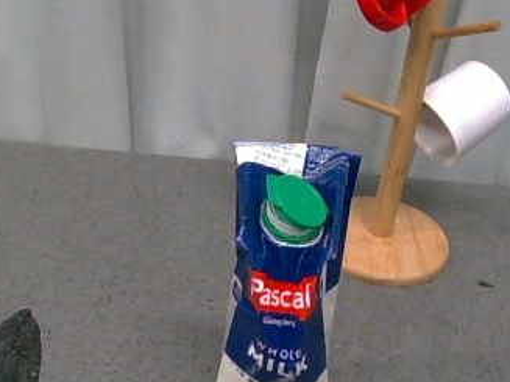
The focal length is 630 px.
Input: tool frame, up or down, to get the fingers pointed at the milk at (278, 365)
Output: Down.
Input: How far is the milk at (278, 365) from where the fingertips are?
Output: 21.2cm.
